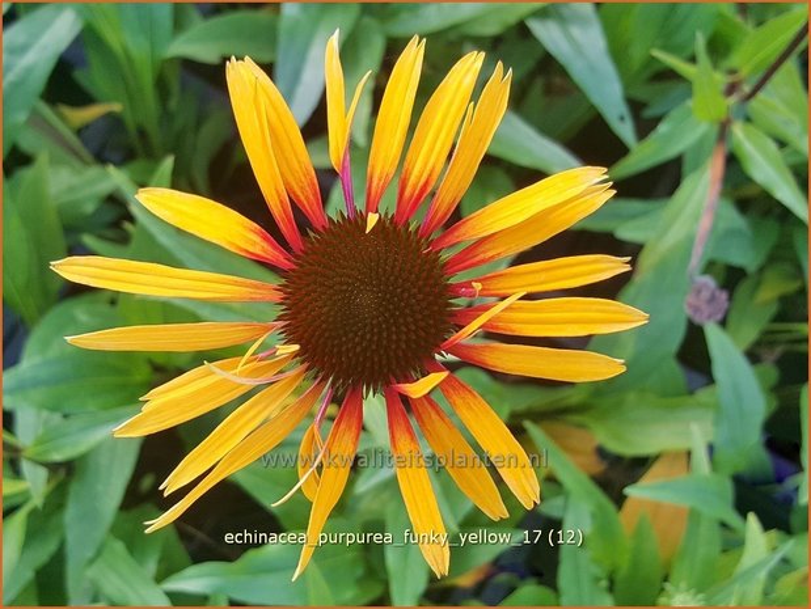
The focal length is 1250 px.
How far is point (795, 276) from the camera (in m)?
0.315
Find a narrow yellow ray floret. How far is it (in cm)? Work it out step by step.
Position in the image: (161, 279)
Opposite edges: (51, 266), (279, 295)
Apparent size = √((279 - 51)² + (295 - 266)²) = 230 px
Real size ≈ 3.8 cm
Distance from the camera = focal length × real size / apparent size = 1250 × 3.8 / 230 = 20.7 cm
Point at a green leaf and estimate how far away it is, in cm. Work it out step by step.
Position in the image: (658, 283)
Opposite edges: (626, 388), (705, 165)
Apparent size = √((705 - 626)² + (388 - 165)²) = 237 px
Real size ≈ 5.3 cm
Distance from the camera = focal length × real size / apparent size = 1250 × 5.3 / 237 = 28.0 cm
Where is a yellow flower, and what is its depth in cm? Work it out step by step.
Position in the image: (367, 300)
Opposite edges: (115, 431), (608, 185)
Apparent size = √((608 - 115)² + (431 - 185)²) = 551 px
Real size ≈ 9.2 cm
Distance from the camera = focal length × real size / apparent size = 1250 × 9.2 / 551 = 20.9 cm
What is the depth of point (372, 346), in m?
0.207
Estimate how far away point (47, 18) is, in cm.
30.3
